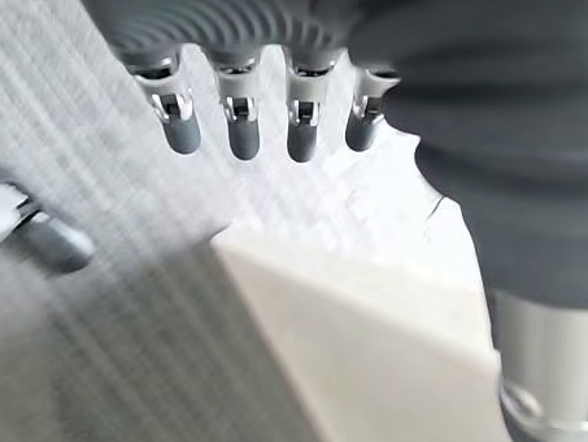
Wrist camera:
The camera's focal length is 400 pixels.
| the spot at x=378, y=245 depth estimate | 35.0in. |
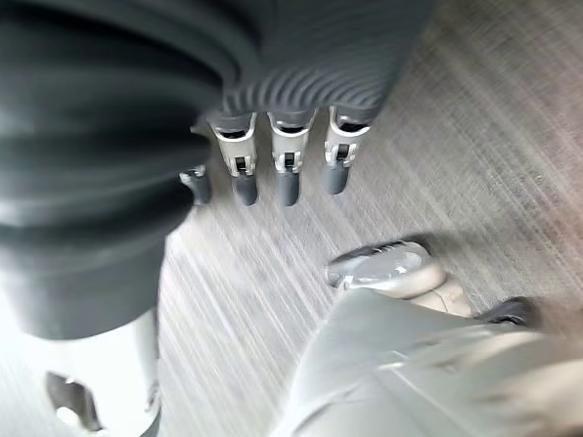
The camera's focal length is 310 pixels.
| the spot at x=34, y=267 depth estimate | 1.8in. |
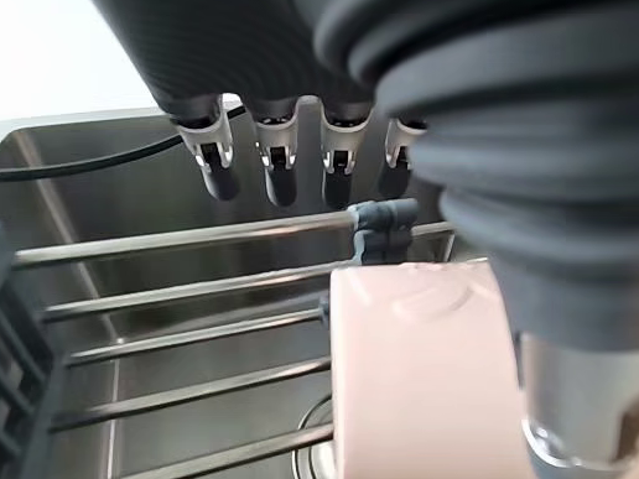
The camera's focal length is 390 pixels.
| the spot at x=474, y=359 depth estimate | 3.9in. |
